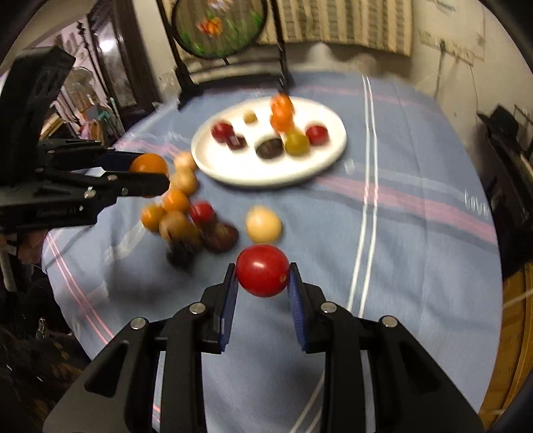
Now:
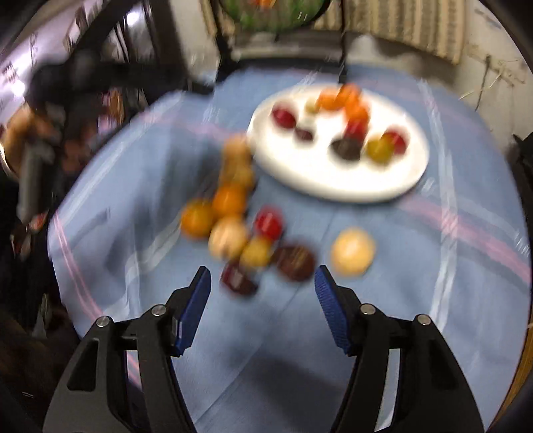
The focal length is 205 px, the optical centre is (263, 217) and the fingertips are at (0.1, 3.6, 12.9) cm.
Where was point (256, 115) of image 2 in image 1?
[200, 132]
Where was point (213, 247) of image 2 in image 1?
[162, 234]
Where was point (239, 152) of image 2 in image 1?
[187, 162]
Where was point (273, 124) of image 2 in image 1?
[213, 138]
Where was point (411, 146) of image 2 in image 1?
[327, 135]
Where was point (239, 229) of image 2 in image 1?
[180, 219]
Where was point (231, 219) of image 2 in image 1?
[174, 213]
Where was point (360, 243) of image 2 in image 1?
[269, 217]
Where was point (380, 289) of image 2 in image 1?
[294, 256]
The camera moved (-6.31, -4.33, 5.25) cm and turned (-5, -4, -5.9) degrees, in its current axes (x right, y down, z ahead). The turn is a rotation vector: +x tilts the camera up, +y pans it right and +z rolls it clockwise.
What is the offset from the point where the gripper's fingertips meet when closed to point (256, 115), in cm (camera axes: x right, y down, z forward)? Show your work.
Match in image 1: (200, 132)
Lens distortion: too large to triangulate
Depth by eye ≈ 28.1 cm
Right of the camera ≈ -1.1 cm
Down from the camera ≈ -15.3 cm
From the fingertips = (right, down, depth) - fingertips = (-1.1, -15.3, 28.1) - (0.1, 3.6, 12.9) = (-1.2, -18.9, 15.2) cm
If I closed now, would that point be between the fingertips? no
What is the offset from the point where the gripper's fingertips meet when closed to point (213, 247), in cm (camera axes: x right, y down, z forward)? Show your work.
Match in image 1: (162, 234)
Lens distortion: small
Corrected for the turn = (162, 234) rotated by (5, 4, 5.9) degrees = (179, 206)
Parallax in y = 206 - 247 = -41 px
Pixels from centre = 206 - 217 = -11 px
Depth = (focal length × move down - pixels from centre × move ahead) / parallax = (205 × (-4.33) - (-11) × 5.25) / (-41) = (-887.65 - (-57.75)) / (-41) = -829.9 / (-41) = 20.2 cm
Right of the camera ≈ -5.1 cm
Down from the camera ≈ 3.1 cm
From the fingertips = (right, down, depth) - fingertips = (-5.1, 3.1, 20.2) - (0.1, 3.6, 12.9) = (-5.2, -0.5, 7.3) cm
If I closed now, would that point be between the fingertips? no
